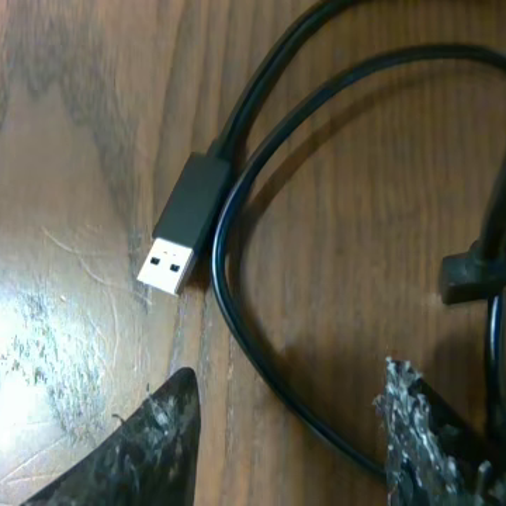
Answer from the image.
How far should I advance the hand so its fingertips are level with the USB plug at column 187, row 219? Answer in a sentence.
The approach-axis offset between the TCP and the USB plug at column 187, row 219 is 0.044 meters.
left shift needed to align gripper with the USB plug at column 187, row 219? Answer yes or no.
yes
